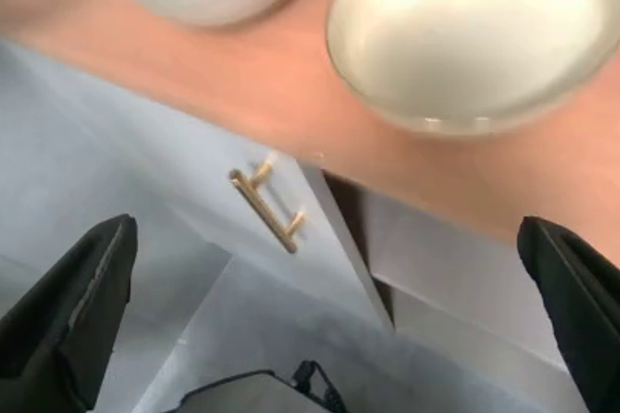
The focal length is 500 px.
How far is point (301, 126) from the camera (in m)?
0.32
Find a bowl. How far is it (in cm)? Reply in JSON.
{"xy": [468, 43], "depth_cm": 29.5}
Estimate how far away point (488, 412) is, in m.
0.86
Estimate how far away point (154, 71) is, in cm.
37.9
